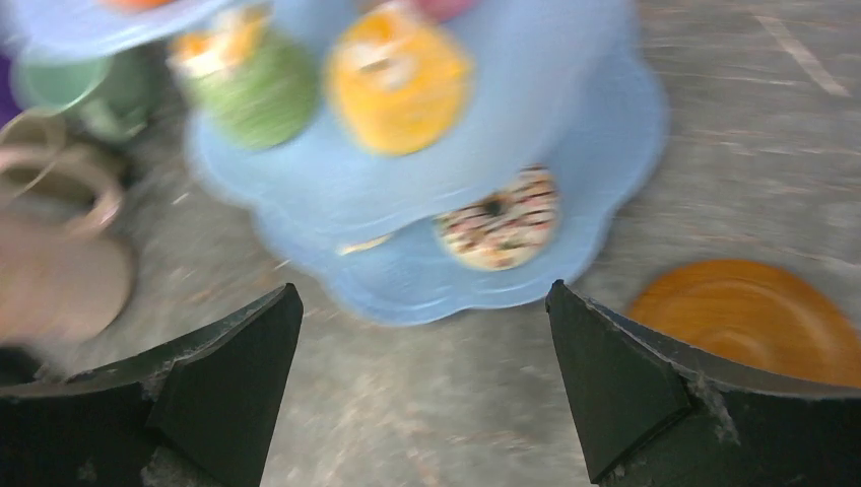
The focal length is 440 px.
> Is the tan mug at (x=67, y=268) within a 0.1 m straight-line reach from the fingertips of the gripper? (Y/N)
N
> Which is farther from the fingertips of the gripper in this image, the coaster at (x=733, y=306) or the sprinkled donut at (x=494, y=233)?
coaster
